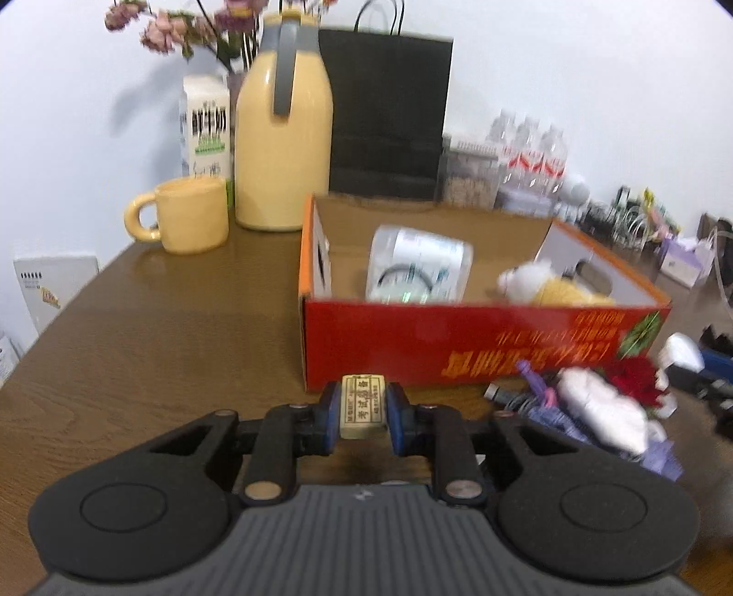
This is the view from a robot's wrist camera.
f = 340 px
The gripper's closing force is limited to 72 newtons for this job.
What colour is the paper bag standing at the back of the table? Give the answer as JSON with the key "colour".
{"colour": "black"}
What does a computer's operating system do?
It manages the computer's hardware and lets other programs run on it.
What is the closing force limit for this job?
72 newtons
From this vantage point, how far off is the red box at (458, 334)? Roughly is fine.
Looks like 20 cm.
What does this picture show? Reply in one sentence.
A two-fingered gripper holds a small item with printed characters above a brown table, with an open box and various household things behind it.
Which sits further from the lens, the point at (361, 405) or pixel (345, 301)?
Pixel (345, 301) is deeper.
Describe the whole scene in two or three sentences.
A dark gripper is in front of a brown wooden table, with a small printed item between its blue-tipped fingers. Behind it is an open box with a few things inside, and a pile of small items lies to the right. Along the back are a mug, a tall jug, a paper bag, flowers and some bottles against a pale wall.
Not the pixel distance, the real one: how far is pixel (449, 202) from pixel (304, 343)? Roughly is fine.
Roughly 48 cm.
Based on this photo, what's the distance between pixel (345, 301) and the red box at (458, 334)? Roughly is fine.
Roughly 7 cm.
